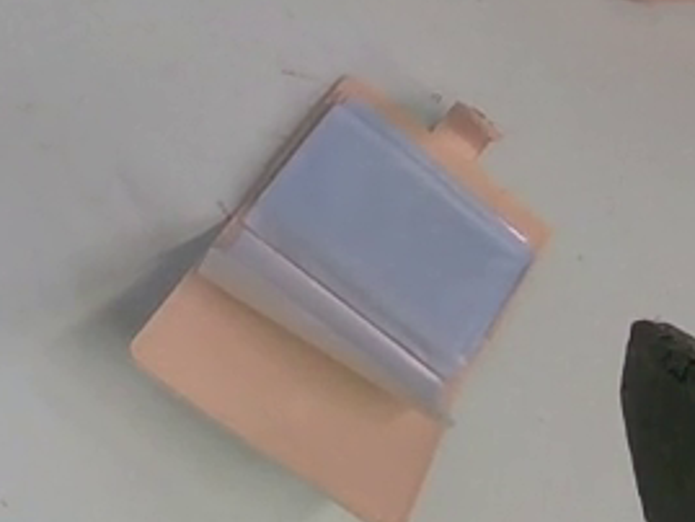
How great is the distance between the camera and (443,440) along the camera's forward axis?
0.407 metres

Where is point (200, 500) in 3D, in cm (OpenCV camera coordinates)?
(-4.9, 7.9, 37.1)

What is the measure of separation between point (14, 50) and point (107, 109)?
1.57 inches

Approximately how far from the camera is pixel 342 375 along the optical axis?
0.373 m

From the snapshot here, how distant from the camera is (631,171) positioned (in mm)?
471

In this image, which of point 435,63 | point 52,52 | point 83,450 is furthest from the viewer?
point 435,63

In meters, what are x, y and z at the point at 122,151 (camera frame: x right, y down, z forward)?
(-0.082, -0.040, 0.400)

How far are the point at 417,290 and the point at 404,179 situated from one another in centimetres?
4.4

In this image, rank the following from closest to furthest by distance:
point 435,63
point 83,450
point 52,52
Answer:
point 83,450 < point 52,52 < point 435,63

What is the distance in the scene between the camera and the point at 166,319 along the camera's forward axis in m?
0.361

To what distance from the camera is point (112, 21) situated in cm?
41.4

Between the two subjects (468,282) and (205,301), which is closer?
(205,301)

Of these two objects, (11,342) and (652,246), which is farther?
(652,246)

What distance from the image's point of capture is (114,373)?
37.5cm

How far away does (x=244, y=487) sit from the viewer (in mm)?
377

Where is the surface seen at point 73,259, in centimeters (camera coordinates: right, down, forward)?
(-9.5, -0.1, 38.1)

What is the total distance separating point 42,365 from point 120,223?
57mm

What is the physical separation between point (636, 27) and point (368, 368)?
21.8cm

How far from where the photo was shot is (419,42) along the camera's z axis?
457 mm

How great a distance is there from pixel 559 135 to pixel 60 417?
0.233m

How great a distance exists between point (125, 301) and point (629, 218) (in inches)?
8.35

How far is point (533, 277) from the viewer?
439mm

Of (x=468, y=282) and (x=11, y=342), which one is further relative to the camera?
(x=468, y=282)
